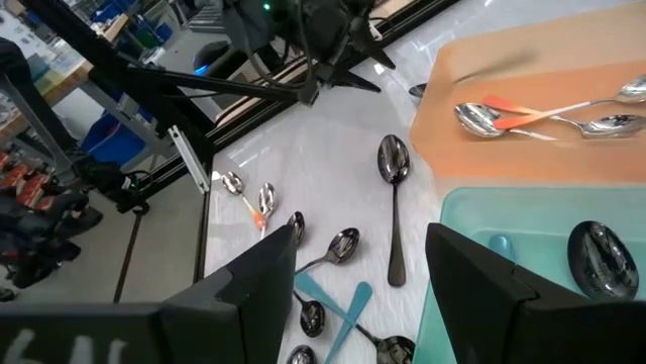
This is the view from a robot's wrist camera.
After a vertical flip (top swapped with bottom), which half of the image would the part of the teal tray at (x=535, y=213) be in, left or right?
right

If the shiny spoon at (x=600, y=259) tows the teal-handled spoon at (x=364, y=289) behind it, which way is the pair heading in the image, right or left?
right

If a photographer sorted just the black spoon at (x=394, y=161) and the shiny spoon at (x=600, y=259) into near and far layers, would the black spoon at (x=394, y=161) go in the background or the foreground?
the background

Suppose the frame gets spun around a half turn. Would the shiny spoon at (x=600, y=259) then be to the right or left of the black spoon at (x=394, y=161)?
left

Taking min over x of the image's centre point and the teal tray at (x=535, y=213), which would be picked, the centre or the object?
the centre

